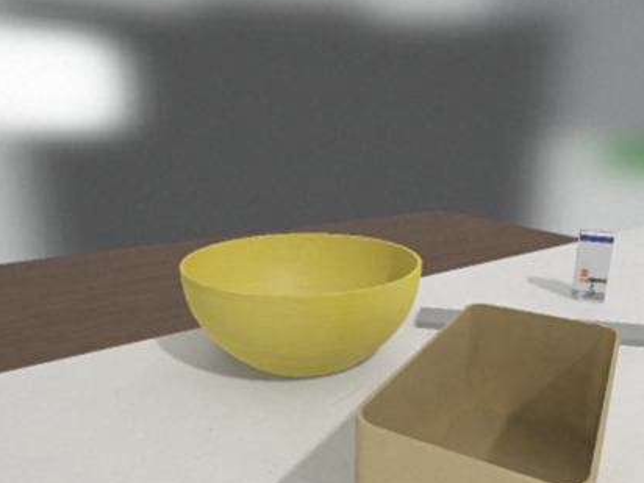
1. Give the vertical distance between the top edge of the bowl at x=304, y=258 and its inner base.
6.6 centimetres.
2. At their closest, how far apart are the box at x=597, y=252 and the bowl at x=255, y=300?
18.7 centimetres.
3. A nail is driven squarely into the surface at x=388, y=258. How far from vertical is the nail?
83°.
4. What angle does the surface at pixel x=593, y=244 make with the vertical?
0°.
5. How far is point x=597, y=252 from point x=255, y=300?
33.5 centimetres.
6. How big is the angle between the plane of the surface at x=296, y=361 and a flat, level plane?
51°.
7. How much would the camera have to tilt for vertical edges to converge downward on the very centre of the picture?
77°.
